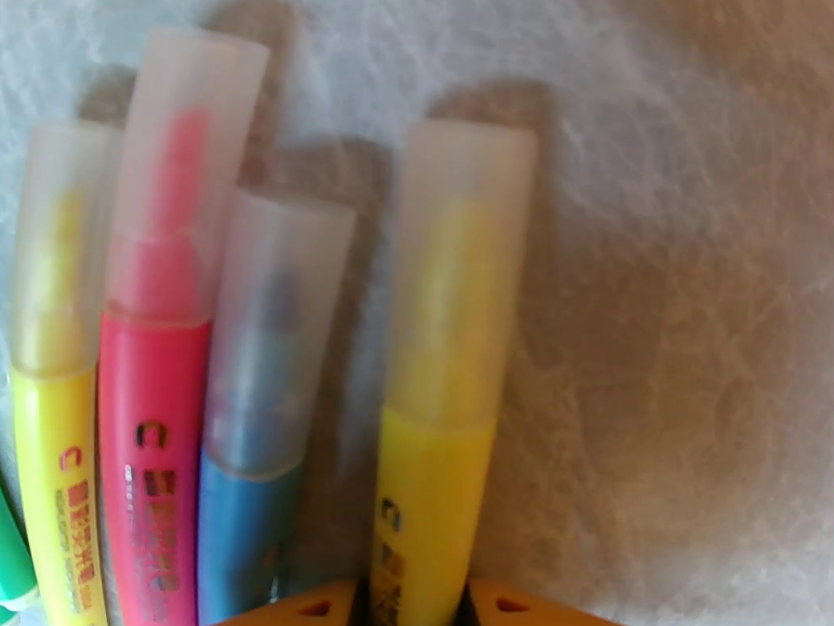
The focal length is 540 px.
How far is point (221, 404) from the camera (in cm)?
7.0
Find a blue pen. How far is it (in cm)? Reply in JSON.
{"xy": [288, 244], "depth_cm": 6.5}
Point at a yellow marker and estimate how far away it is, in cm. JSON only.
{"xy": [63, 210], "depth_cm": 6.4}
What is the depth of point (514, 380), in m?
0.08
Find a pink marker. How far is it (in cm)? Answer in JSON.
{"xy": [199, 81], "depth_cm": 5.7}
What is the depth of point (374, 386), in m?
0.08
